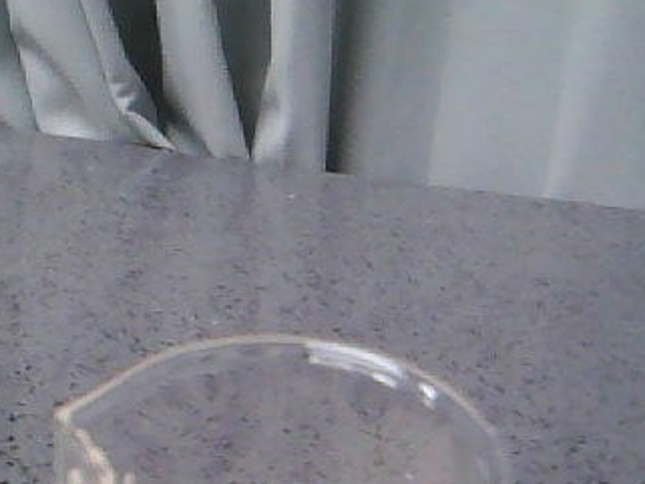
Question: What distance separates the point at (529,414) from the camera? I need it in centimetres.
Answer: The point at (529,414) sits about 30.1 centimetres away.

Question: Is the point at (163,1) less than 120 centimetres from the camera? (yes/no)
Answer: yes

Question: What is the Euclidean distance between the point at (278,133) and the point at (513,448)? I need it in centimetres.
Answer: 27.2 centimetres or so.

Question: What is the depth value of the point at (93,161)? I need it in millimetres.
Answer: That's 511 millimetres.

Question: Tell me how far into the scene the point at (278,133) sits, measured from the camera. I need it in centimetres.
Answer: About 51.6 centimetres from the camera.

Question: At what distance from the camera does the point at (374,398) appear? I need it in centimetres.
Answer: Approximately 10.6 centimetres.

